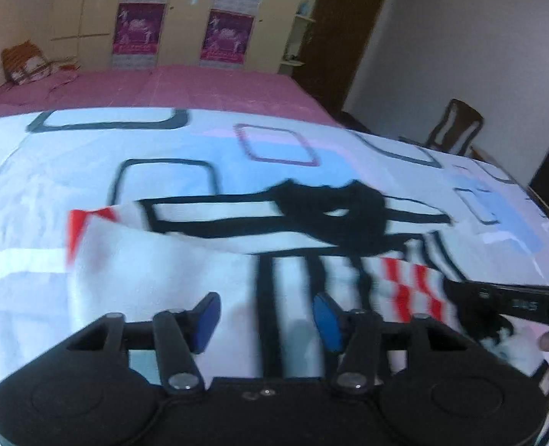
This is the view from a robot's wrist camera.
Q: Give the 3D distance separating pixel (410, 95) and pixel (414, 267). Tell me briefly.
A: It's about 2816 mm.
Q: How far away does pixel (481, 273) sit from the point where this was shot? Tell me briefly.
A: 275 mm, roughly.
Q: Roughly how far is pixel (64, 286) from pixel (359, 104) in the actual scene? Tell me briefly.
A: I'd say 3435 mm.
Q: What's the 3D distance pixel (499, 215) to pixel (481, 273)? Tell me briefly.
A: Estimated: 311 mm.
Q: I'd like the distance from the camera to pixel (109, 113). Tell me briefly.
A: About 338 mm.
